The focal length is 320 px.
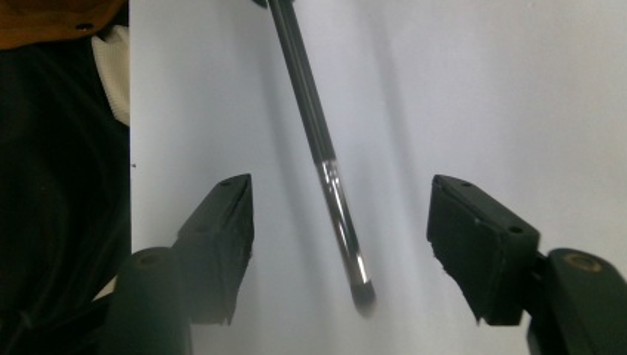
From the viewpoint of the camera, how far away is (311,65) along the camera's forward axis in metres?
0.17

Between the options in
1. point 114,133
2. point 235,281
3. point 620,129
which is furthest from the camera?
point 114,133

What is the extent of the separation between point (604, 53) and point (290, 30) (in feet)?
0.53

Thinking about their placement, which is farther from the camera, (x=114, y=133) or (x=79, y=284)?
(x=114, y=133)

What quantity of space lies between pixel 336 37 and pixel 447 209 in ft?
0.40

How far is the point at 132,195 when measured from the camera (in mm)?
175

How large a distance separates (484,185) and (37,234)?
28.3cm

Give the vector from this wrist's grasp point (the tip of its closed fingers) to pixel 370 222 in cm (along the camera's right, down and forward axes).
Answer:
(2.1, 1.7, 5.4)

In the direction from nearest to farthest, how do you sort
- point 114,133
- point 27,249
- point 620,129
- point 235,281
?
point 235,281
point 620,129
point 27,249
point 114,133

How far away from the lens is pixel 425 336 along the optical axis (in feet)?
0.53

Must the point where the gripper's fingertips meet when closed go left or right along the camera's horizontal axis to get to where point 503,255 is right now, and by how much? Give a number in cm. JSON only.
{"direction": "right", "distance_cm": 3.1}

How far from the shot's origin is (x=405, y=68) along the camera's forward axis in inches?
6.70

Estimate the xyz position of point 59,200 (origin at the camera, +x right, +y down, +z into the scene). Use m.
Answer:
(-0.178, 0.017, 0.224)

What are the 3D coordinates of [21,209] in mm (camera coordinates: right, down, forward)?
(-194, 22, 212)

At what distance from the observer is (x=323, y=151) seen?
169 mm

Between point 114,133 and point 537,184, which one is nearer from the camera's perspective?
point 537,184

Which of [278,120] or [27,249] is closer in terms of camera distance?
[278,120]

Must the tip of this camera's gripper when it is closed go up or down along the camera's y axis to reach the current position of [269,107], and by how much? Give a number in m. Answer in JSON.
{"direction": "up", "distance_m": 0.044}

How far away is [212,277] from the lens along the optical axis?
7.0 centimetres

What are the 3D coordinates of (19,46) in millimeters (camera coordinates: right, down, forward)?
(-230, -102, 251)

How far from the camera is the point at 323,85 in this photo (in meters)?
0.17

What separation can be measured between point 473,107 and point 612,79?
0.229 ft

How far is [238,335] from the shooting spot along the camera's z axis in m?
0.17

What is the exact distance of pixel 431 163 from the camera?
0.17 m

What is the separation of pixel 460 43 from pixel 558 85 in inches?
2.11

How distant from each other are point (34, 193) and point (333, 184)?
0.20 metres

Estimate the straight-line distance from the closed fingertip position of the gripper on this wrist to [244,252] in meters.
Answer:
0.04
